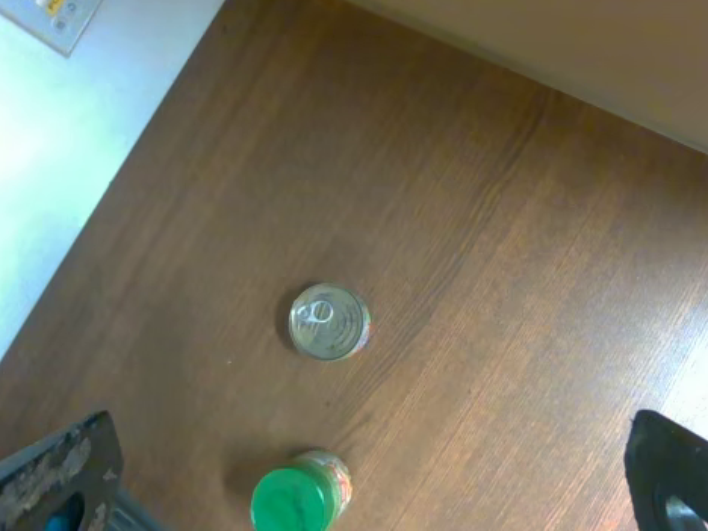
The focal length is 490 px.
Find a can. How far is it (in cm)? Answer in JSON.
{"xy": [329, 321], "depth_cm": 47.4}
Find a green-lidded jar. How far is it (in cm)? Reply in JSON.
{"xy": [301, 493], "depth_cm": 39.9}
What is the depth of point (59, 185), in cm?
54.4
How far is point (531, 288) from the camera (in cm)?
47.0
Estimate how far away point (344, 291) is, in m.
0.47
